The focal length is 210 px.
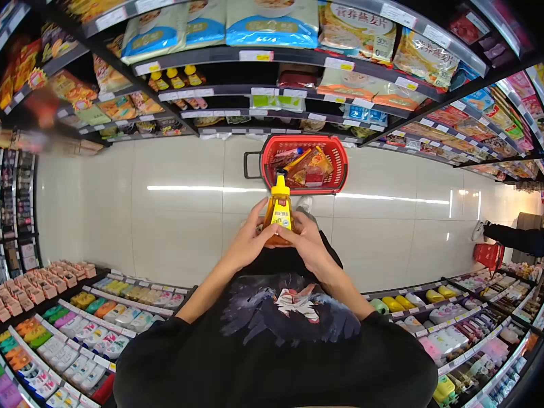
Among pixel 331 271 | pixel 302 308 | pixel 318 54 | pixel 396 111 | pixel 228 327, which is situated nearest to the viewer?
pixel 228 327

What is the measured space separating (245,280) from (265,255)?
542 millimetres

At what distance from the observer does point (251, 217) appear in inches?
16.91

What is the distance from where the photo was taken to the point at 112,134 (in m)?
1.142

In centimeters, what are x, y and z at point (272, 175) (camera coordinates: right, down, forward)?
(0.1, -18.5, 134.1)

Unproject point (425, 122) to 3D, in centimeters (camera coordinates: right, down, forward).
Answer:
(78.2, -41.0, 78.5)

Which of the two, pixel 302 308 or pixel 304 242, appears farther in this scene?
pixel 304 242

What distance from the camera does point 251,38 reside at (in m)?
0.440

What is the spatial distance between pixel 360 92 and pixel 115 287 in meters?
1.898

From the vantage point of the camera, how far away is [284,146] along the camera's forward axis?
3.805 ft

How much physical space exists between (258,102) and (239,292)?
89.0 centimetres

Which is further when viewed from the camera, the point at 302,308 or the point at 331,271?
the point at 331,271

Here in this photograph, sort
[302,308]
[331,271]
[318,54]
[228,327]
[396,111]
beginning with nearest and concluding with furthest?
[228,327]
[302,308]
[331,271]
[318,54]
[396,111]

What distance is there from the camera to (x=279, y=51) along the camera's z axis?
584 millimetres

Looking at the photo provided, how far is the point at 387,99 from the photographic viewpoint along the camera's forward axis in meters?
0.711

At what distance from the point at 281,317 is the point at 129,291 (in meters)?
1.431

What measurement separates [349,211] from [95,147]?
1985 mm

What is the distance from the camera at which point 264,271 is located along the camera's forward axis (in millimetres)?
962

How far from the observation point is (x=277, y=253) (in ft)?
3.096

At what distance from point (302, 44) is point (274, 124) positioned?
33.77 inches

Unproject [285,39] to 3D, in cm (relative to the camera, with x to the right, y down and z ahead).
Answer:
(4.8, -45.3, 44.6)

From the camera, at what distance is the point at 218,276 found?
0.374 metres
